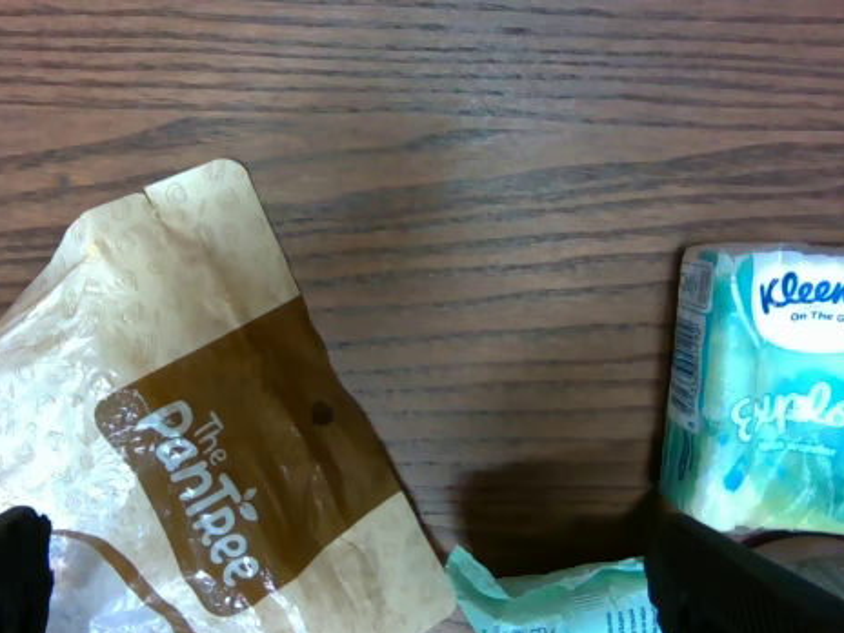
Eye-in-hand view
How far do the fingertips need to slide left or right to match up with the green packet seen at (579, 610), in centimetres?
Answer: 5.7 cm to the right
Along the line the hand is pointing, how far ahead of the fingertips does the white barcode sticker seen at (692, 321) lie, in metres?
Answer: 0.071 m
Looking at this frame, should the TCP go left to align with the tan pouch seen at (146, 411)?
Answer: yes
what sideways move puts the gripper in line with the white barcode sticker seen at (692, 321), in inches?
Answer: 3.4 in to the right
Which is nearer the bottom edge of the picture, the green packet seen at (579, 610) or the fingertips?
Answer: the green packet seen at (579, 610)
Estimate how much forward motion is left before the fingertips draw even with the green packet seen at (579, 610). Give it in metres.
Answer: 0.039 m
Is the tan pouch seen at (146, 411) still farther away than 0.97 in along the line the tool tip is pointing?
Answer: yes
